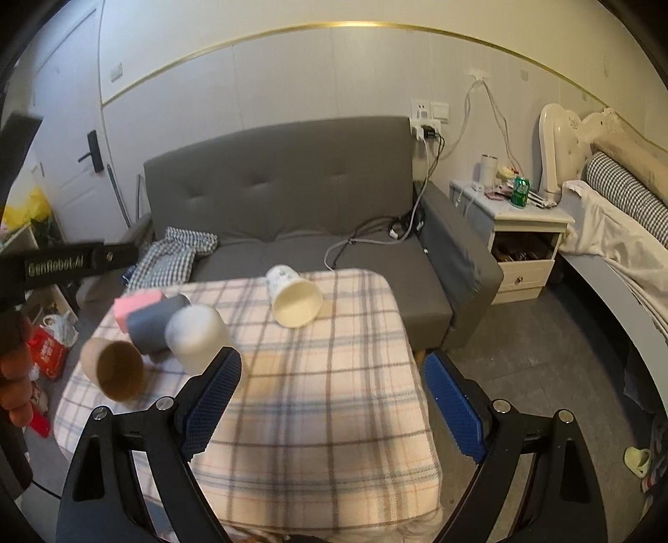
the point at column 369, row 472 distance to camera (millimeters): 194
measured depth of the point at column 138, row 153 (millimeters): 861
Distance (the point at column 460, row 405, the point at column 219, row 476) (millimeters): 251
